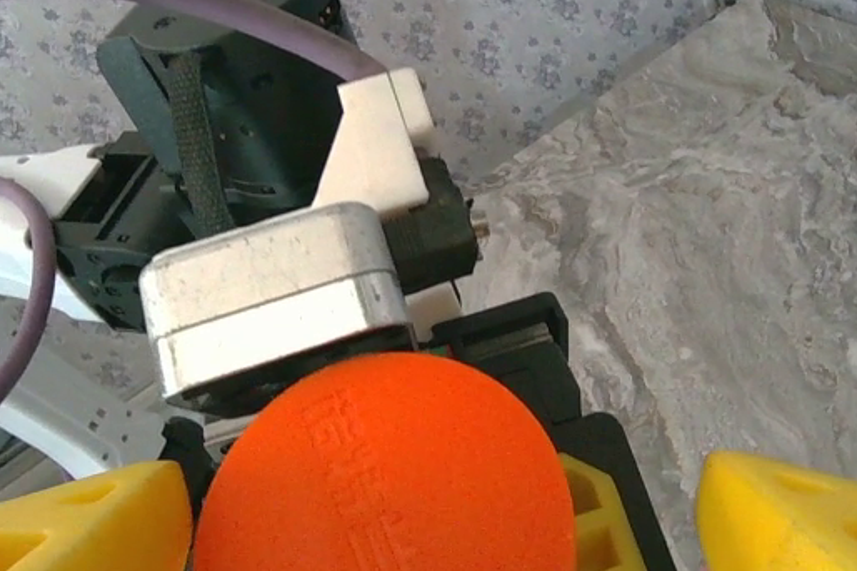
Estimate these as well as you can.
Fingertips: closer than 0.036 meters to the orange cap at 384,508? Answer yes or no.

yes

